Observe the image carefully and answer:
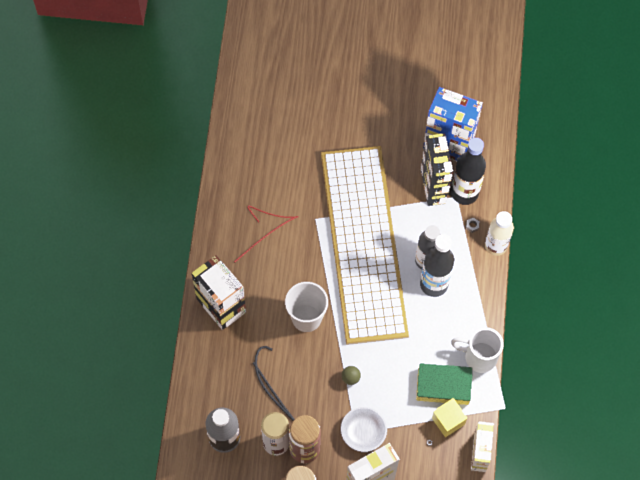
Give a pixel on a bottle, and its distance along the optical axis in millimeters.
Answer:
(469, 174), 3073 millimeters

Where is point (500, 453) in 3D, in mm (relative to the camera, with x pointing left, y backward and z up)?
(-473, -3960, -559)

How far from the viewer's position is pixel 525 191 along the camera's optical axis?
4.247 metres

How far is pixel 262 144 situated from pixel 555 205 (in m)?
1.252

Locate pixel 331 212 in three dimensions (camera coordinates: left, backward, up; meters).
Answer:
(-0.024, -3.183, 0.058)

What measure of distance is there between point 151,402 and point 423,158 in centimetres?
122.5

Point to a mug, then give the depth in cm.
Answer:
[481,349], 308.1 cm

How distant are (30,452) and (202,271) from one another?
3.950 feet

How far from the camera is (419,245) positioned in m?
3.060

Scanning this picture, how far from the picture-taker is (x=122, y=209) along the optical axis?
166.00 inches

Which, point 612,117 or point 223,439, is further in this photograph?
point 612,117

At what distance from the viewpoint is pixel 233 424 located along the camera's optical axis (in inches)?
114.35

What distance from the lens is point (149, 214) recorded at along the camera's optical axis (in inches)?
165.80

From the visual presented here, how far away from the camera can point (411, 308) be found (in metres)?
3.118

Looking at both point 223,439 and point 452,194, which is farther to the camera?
point 452,194

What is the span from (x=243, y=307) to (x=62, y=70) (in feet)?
5.134

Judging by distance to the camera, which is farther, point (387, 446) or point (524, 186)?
point (524, 186)

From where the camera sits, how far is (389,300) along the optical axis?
3106 millimetres

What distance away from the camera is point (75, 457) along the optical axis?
12.949 ft
